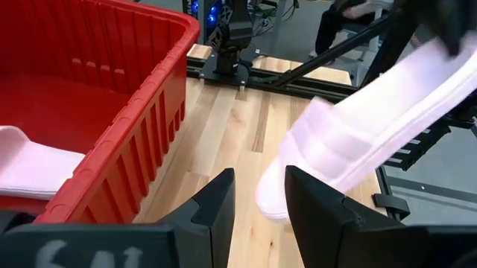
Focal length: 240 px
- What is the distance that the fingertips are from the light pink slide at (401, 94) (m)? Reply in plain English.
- The straight-line distance between the gripper tips and the light pink slide at (401, 94) is 0.222 metres.
